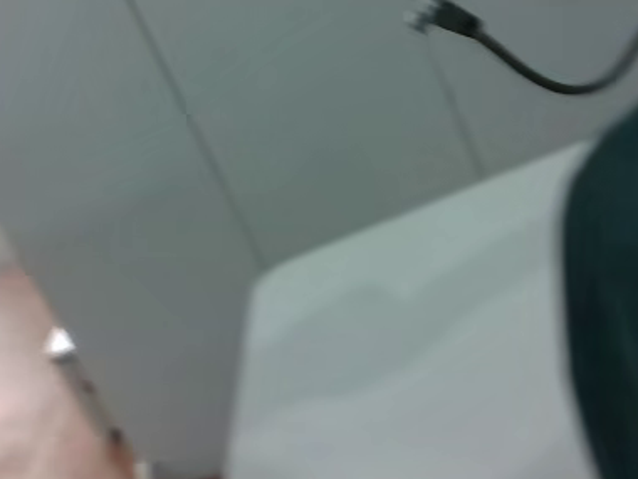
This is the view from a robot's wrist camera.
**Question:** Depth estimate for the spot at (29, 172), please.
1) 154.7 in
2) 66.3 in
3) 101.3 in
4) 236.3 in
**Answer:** 2) 66.3 in

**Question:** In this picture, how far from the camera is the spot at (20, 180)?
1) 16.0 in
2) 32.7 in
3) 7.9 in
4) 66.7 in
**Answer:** 4) 66.7 in

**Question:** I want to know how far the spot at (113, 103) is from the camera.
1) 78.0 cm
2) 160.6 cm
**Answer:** 2) 160.6 cm

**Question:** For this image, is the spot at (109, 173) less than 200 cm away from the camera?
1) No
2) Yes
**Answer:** 2) Yes

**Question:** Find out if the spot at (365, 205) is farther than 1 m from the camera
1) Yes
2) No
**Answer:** 1) Yes

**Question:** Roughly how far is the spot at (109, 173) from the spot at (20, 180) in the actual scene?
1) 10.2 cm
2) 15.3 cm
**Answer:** 2) 15.3 cm

